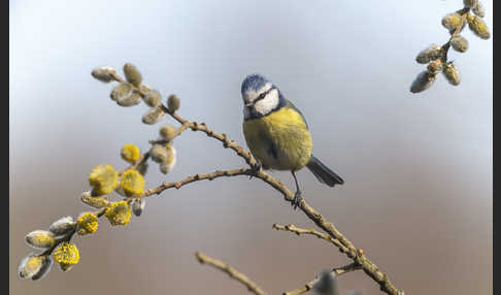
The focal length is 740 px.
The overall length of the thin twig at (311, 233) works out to 54 millimeters.
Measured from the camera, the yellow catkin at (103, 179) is 483 millimeters away.
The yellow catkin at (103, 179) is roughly 20 millimeters across.
